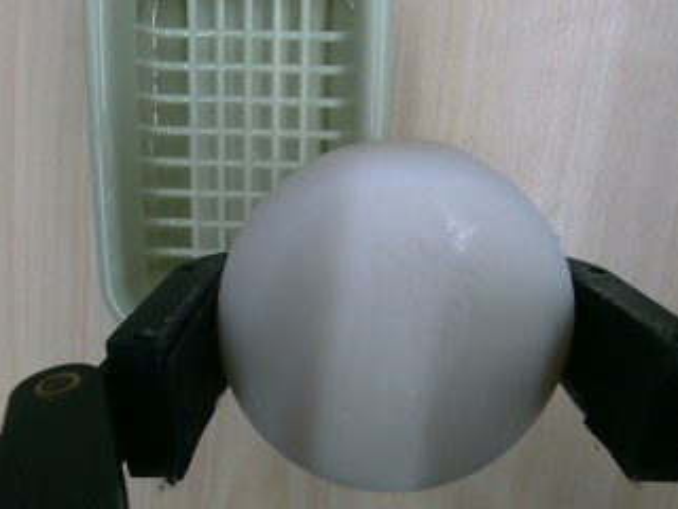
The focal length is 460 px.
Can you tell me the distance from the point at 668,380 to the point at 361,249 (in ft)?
0.161

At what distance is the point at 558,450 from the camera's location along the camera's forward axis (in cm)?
17.7

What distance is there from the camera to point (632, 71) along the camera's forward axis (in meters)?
0.151

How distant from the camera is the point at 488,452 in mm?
78

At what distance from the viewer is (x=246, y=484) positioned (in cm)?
18.6

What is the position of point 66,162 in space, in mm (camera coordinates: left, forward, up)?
(99, 166, 34)

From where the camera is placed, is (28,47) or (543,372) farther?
(28,47)

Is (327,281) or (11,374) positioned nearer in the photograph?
(327,281)

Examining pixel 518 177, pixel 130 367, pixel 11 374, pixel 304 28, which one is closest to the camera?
pixel 130 367

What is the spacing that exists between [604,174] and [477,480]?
12.6 cm

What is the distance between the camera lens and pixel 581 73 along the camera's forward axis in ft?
0.499

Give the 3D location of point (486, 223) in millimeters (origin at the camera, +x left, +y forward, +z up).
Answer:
(-23, 72, 5)

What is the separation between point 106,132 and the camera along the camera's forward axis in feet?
0.437

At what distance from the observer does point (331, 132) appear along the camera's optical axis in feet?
0.470

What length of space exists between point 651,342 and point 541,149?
10.5cm

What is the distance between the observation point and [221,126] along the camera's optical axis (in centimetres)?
14.5

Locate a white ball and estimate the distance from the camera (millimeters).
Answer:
[397,312], 73 millimeters

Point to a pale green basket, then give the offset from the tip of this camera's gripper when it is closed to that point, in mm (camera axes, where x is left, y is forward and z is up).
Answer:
(236, 136), offset (44, 33, 44)

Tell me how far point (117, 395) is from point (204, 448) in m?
0.131
